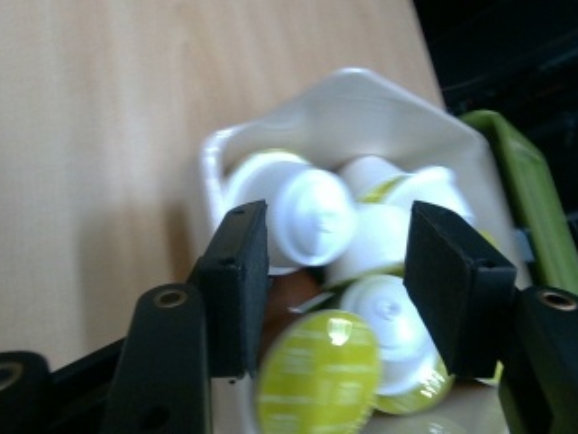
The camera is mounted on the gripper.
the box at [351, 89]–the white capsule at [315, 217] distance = 51mm.
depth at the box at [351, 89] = 150mm.
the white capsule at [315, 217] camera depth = 148mm.
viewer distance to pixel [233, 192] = 154mm.
